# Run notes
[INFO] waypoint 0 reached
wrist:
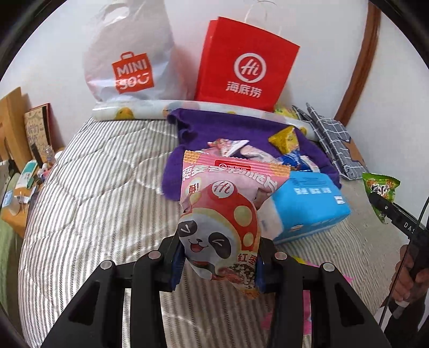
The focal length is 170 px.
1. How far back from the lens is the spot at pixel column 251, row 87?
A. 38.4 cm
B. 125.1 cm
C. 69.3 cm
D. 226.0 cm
A.
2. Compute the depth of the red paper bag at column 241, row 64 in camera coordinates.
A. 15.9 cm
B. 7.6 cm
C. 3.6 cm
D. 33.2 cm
D.
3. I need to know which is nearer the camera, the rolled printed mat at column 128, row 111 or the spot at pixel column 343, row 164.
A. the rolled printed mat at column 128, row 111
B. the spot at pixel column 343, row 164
A.
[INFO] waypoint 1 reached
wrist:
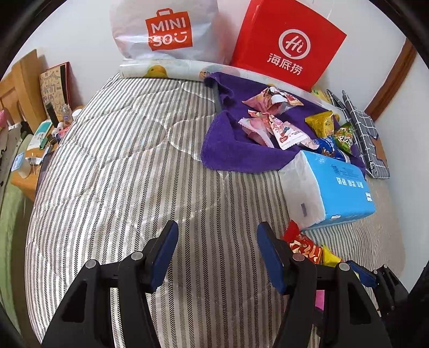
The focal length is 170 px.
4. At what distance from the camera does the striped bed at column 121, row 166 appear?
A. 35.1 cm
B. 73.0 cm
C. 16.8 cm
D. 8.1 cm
C.
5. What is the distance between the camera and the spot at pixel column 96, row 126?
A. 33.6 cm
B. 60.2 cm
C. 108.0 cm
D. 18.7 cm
D.
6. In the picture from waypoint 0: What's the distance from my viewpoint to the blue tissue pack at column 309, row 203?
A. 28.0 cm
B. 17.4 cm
B.
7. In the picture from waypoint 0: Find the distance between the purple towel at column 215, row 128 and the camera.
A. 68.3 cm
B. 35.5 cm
B.
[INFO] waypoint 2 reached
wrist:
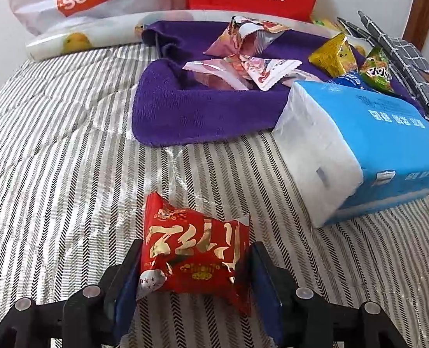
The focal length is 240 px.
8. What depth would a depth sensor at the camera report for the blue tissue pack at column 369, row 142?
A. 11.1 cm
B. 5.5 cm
A.
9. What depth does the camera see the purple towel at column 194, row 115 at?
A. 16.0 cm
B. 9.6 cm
A.
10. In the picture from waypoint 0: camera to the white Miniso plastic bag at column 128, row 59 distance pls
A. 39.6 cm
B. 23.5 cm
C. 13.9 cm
B.
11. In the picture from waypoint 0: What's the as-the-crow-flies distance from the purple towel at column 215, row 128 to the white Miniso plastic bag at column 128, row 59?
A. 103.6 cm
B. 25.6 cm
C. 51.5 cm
B.
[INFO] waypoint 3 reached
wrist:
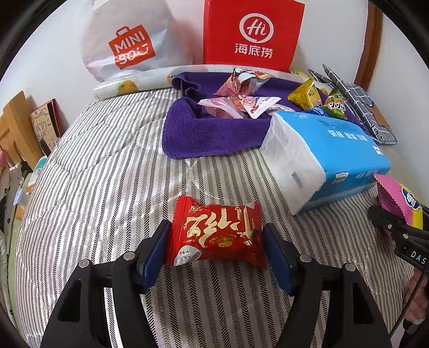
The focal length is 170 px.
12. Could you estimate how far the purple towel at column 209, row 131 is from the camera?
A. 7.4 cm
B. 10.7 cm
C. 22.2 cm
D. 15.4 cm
D.
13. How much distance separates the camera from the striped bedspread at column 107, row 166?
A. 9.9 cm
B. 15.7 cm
B.
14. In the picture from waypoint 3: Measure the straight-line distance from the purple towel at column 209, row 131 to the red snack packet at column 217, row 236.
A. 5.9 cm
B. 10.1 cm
B.
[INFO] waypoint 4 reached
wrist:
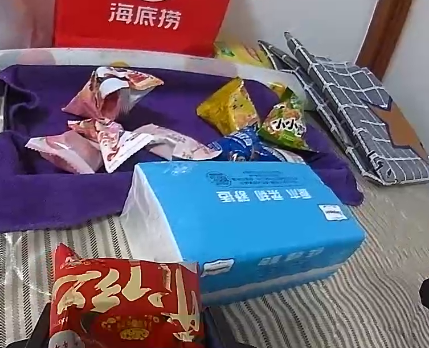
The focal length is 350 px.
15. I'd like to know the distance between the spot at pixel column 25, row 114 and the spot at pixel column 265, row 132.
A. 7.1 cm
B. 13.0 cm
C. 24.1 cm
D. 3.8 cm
C.
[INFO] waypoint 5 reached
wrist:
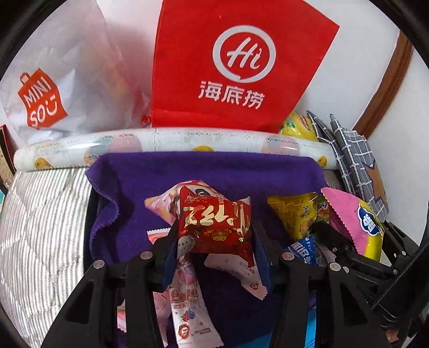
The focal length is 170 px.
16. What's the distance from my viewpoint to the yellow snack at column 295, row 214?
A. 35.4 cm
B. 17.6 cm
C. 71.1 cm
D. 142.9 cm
B.
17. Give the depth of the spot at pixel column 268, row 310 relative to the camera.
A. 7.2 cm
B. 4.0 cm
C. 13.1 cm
C.
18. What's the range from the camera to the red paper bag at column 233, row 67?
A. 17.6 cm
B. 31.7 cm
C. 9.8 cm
A.
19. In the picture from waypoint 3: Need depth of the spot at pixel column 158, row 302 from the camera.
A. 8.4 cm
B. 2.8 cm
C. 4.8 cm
A.
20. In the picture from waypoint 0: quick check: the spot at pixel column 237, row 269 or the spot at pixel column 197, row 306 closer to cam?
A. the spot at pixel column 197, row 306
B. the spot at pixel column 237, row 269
B.
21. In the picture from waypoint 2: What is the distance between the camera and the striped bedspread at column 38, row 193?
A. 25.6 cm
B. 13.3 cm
B.
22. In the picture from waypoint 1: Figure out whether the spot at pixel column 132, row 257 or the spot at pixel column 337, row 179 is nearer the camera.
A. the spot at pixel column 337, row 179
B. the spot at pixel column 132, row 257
B.
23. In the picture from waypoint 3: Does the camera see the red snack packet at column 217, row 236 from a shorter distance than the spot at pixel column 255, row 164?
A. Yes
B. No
A.
